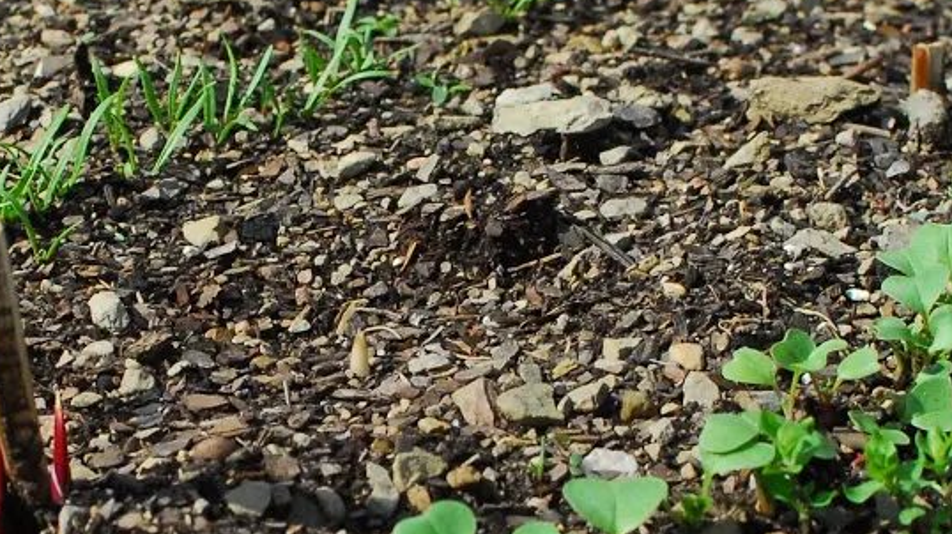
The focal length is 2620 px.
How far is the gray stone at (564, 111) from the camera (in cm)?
275.8
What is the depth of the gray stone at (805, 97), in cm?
280.9
